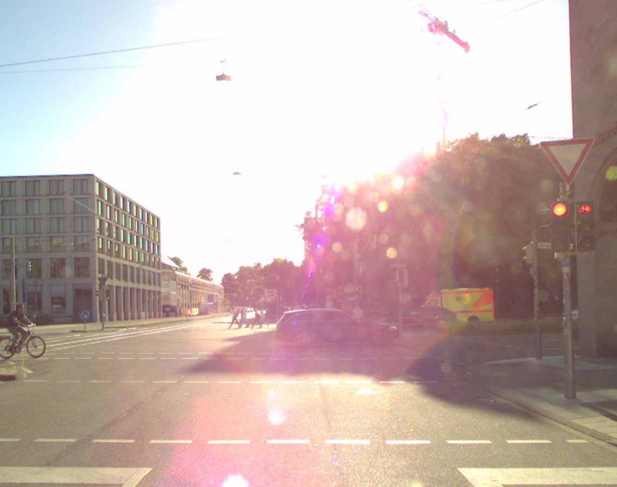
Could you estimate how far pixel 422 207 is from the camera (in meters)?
44.7

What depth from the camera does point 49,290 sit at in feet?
247

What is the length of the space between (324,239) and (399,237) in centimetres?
800

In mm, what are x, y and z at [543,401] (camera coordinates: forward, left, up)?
(8394, -3770, -2521)

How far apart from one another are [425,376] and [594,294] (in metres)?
5.33

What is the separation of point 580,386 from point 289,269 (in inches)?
2729

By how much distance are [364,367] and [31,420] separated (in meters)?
8.39

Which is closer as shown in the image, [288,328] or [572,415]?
[572,415]

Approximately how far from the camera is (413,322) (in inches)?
1257

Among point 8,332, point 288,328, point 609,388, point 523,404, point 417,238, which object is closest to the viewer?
point 523,404

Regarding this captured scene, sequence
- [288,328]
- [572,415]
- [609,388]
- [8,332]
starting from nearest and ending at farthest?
[572,415]
[609,388]
[8,332]
[288,328]

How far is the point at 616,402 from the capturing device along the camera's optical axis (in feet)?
25.7

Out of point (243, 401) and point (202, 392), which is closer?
point (243, 401)

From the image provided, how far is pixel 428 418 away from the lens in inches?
291

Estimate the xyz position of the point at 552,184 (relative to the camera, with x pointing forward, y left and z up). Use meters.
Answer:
(43.33, -19.27, 4.43)

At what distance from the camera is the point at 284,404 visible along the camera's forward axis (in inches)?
334

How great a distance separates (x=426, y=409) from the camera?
7970 millimetres

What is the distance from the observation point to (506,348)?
59.9ft

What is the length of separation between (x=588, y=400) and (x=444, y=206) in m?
35.3

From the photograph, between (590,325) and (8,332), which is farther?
(8,332)

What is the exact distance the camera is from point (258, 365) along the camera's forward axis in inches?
563

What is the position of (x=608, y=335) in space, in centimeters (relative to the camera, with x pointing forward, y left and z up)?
(1350, -761, -235)

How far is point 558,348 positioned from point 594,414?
11662 mm
